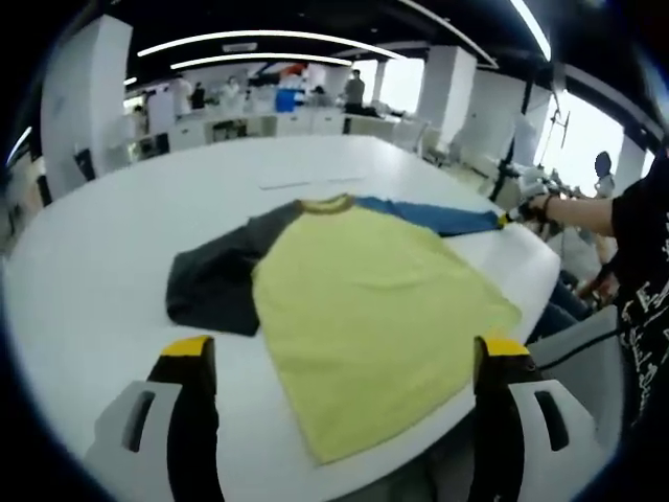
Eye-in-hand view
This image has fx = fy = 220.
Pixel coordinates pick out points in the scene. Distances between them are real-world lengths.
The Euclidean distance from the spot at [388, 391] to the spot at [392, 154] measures 37.6 inches.
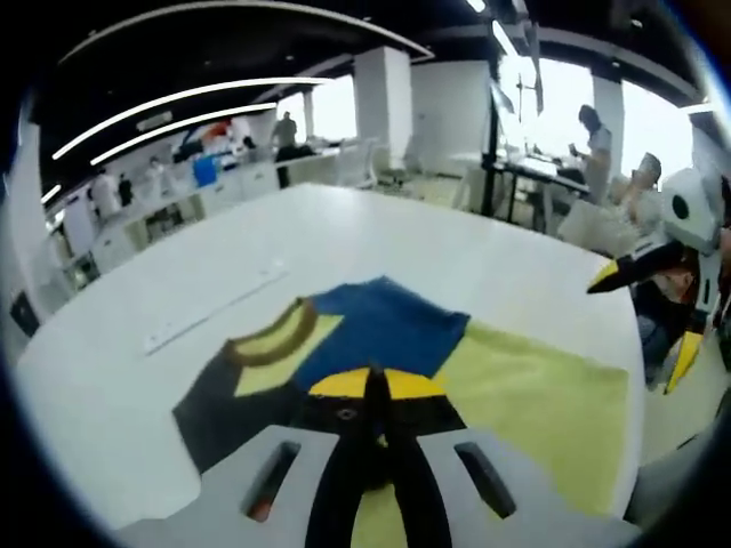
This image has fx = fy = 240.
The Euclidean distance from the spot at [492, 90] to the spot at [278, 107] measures 273.3 inches.
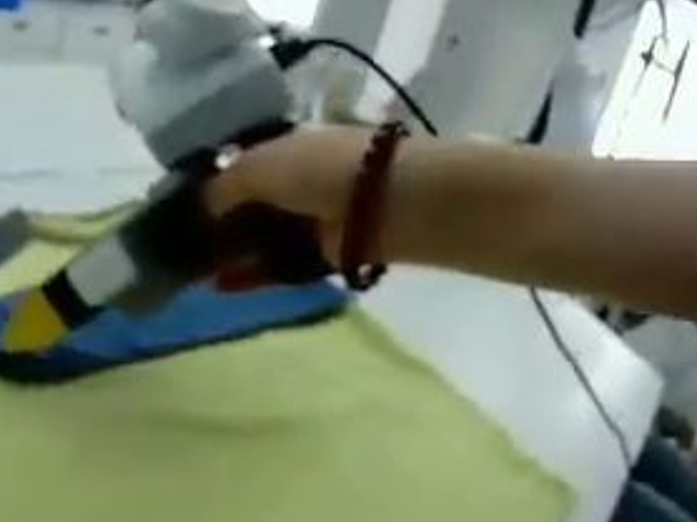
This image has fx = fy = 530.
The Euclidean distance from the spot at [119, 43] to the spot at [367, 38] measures 104.4 inches.
